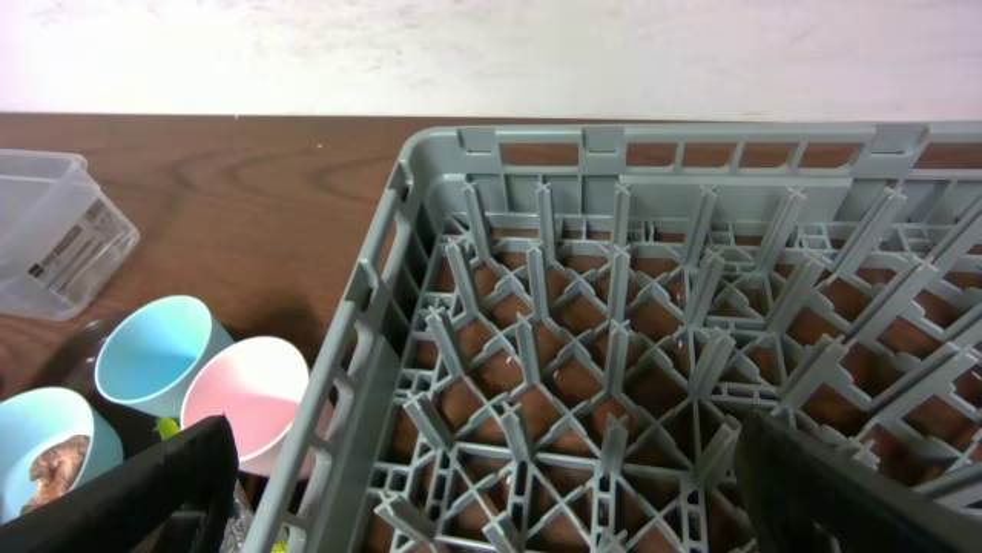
Give the horizontal offset in the image from the fingertips to the pink cup.
A: 15.0 centimetres left
B: 15.0 centimetres right
A
After going 60 centimetres forward, am I still short of the grey rack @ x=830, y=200?
A: No
B: Yes
A
What's the camera's distance to the pink cup?
A: 58.7 centimetres
B: 16.3 centimetres
C: 30.9 centimetres
D: 111.3 centimetres
C
Should the hand be moved left or right to match up with the grey rack?
A: left
B: right
B
